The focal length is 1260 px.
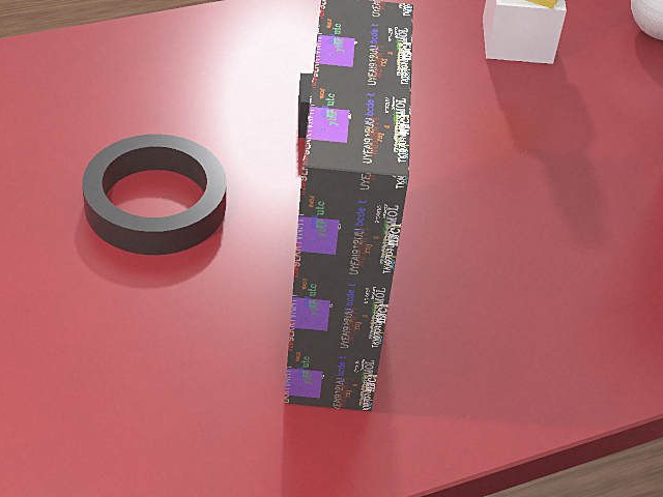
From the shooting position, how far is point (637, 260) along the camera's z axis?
938 mm

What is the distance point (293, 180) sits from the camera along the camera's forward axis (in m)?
0.970

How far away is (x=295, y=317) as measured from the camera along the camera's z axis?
75.9cm

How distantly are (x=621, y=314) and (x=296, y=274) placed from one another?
28.3cm

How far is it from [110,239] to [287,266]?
128 millimetres

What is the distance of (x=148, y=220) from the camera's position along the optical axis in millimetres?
895

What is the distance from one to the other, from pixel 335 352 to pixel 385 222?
0.118 meters

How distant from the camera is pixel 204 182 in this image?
0.945 m

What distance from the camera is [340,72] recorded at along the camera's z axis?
729 mm

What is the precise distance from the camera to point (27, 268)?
887 millimetres

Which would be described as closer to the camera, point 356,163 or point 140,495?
point 356,163

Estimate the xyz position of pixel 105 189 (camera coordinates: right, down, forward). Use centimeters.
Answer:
(-16.8, -4.3, 93.8)

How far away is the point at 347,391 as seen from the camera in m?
0.808

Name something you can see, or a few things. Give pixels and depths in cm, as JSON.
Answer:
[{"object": "box", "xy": [350, 202], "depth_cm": 68.8}, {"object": "block", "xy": [522, 30], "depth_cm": 107.2}]

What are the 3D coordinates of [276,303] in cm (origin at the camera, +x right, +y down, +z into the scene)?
(-3.9, 3.9, 88.1)

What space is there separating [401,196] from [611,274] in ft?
0.981
